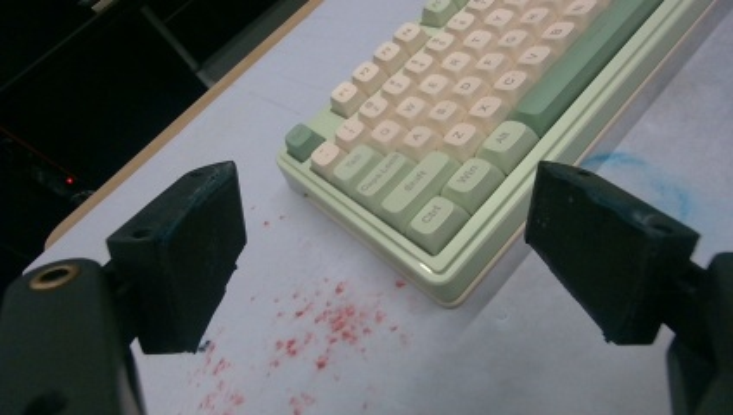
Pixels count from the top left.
Point <481, 327> is how far from the camera? Measure in centimeters.
14.7

am i right that point <324, 272> is further from camera than point <500, 393>
yes

Estimate the distance from the camera to point <291, 374>. Measure in centimeters.
17.0

